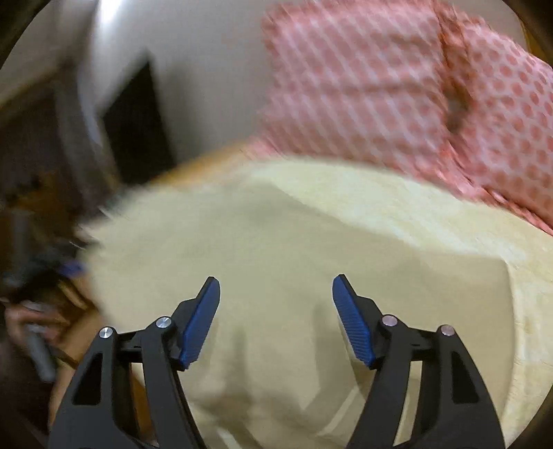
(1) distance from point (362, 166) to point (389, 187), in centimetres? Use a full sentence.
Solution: The real-world distance between point (362, 166) and point (389, 187) is approximately 9.9 centimeters.
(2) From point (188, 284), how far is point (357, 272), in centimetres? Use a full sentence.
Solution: Point (188, 284) and point (357, 272) are 17.2 centimeters apart.
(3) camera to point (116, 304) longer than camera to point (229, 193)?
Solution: no
